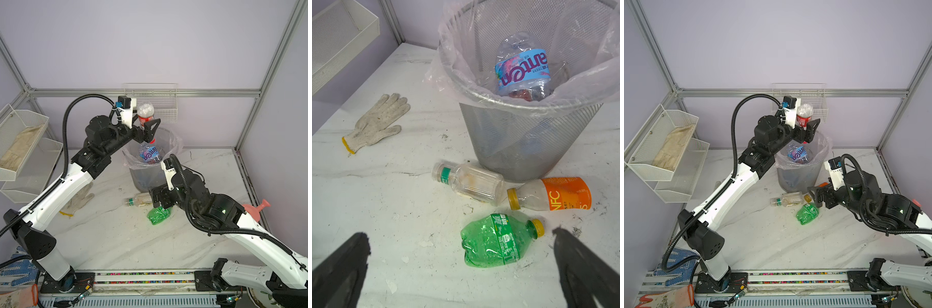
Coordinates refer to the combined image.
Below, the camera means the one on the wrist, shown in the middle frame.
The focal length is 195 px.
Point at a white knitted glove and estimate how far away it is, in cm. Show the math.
Location: (376, 122)
Edge pixels: (351, 153), (406, 98)
Size in the image = √((406 - 351)² + (153 - 98)²) = 78 px
True size ≈ 22.7 cm
Depth = focal length · true size / size in the image = 195 · 22.7 / 78 = 56.8 cm
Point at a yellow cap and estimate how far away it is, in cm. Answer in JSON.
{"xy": [538, 227], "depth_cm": 36.4}
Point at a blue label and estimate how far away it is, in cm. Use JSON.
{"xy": [522, 69], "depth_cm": 32.2}
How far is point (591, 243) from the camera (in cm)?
36.2
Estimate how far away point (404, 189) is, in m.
0.478
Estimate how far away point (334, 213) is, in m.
0.474
